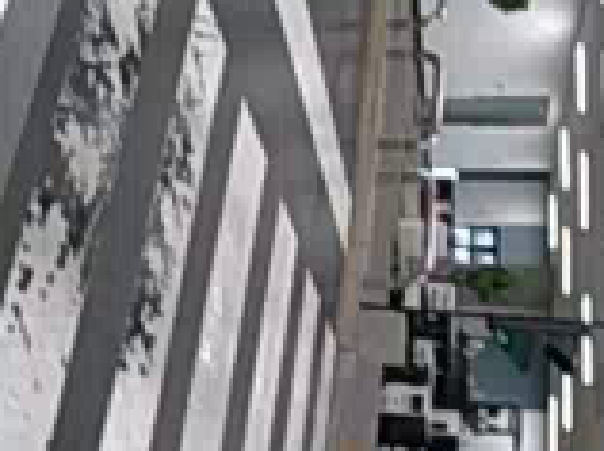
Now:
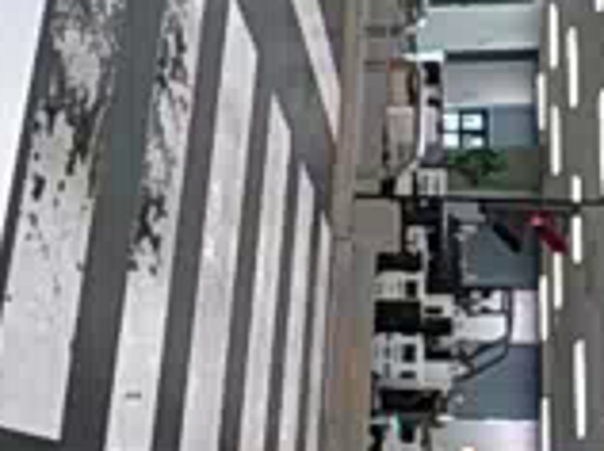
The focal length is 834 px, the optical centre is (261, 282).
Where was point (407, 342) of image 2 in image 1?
out of view
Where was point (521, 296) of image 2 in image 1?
[530, 416]
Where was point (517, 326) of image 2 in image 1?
[525, 447]
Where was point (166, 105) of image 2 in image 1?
[168, 204]
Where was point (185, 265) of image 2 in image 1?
[179, 367]
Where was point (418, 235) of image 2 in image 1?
[425, 348]
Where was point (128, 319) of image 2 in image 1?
[112, 419]
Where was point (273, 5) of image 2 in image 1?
[285, 113]
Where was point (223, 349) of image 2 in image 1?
out of view
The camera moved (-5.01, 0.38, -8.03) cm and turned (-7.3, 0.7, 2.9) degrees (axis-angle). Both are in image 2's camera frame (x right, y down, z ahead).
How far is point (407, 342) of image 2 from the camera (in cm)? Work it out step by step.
Match in image 1: out of view, so can't triangulate
Depth ≈ 941.0 cm
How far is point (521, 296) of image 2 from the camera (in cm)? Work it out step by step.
Match in image 1: (530, 416)
Lens distortion: small
Corrected for the turn = (530, 416) rotated by (7.3, -0.7, -2.9) degrees = (520, 295)
Disparity in x = 520 - 521 = -1 px, too small to triangulate
Depth ≈ 1106.5 cm
